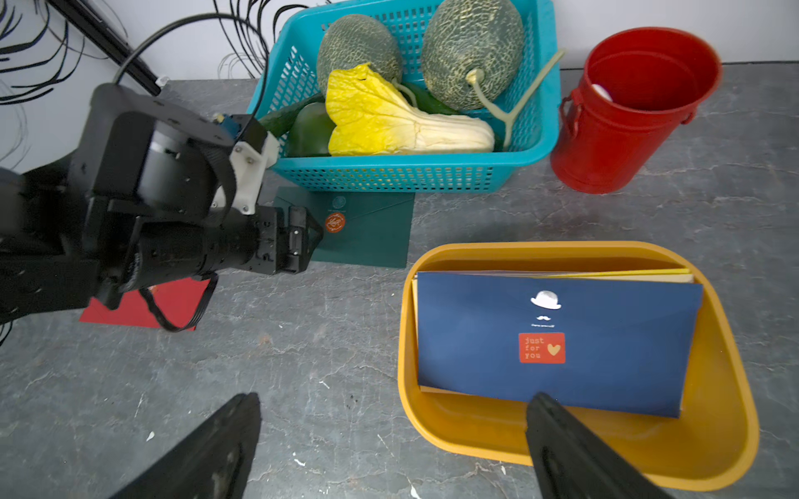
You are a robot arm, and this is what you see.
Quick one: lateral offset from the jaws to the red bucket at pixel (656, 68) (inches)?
Right: 10.0 inches

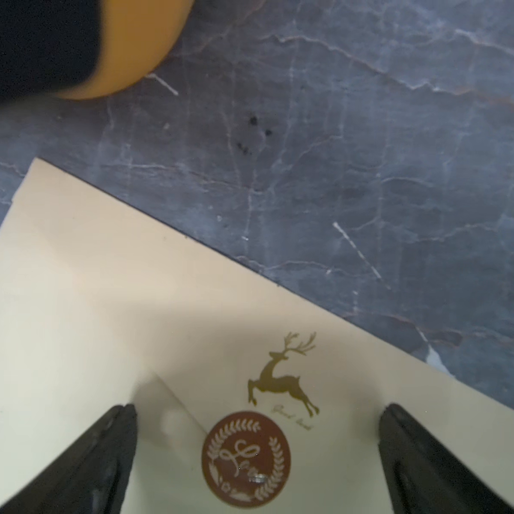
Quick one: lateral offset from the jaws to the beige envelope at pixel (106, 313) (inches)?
Left: 2.1 inches

